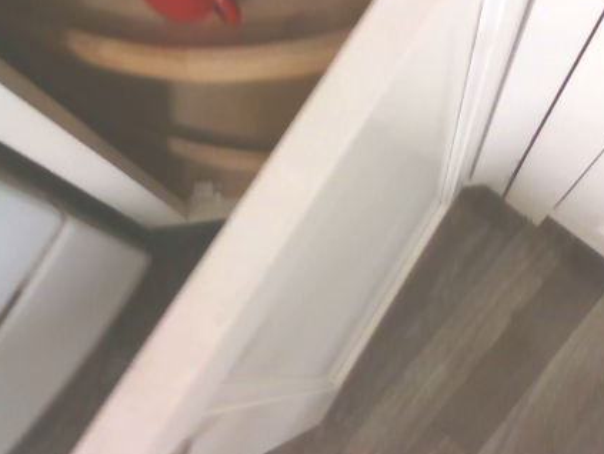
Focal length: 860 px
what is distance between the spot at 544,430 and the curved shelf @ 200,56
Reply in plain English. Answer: Looks like 0.64 meters.
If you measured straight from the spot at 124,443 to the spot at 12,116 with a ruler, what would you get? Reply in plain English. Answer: Approximately 0.40 meters.
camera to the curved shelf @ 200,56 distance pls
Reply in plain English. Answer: It's roughly 0.66 meters from the lens.
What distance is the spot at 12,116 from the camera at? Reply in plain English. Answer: Maybe 0.62 meters.
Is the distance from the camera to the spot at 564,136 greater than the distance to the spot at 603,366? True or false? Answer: false
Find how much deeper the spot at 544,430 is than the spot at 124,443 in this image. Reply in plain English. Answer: Roughly 0.75 meters farther from the camera.
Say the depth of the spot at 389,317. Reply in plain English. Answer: Around 1.07 meters.
